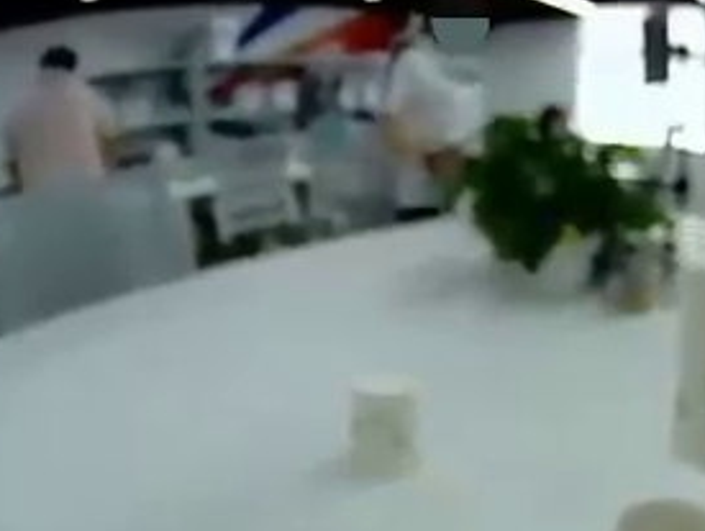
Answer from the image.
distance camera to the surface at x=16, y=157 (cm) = 196
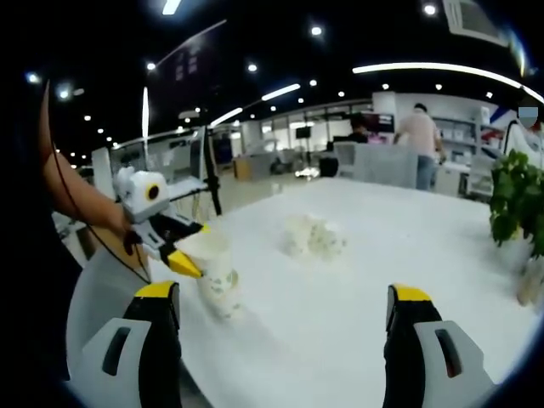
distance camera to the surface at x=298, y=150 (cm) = 580
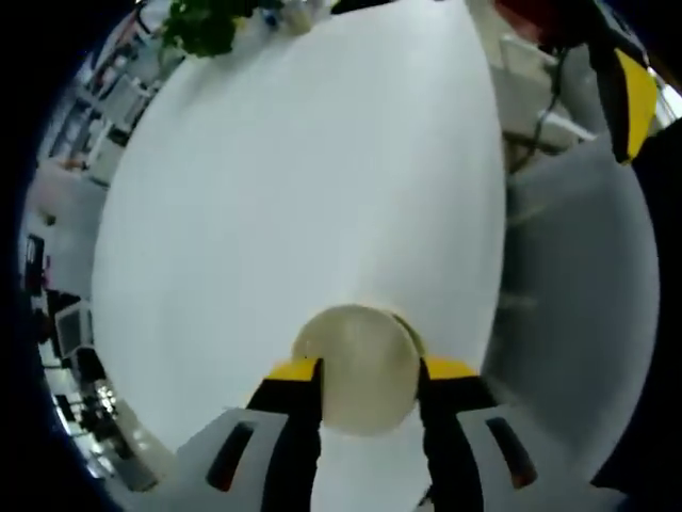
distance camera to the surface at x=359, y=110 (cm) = 26
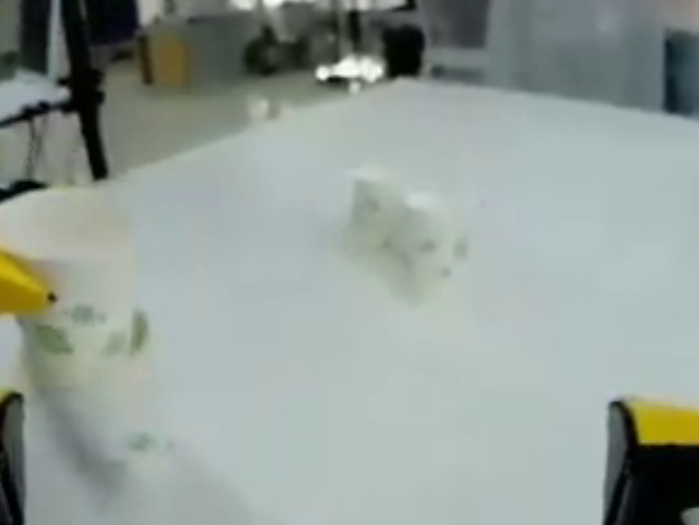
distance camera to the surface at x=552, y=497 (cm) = 25
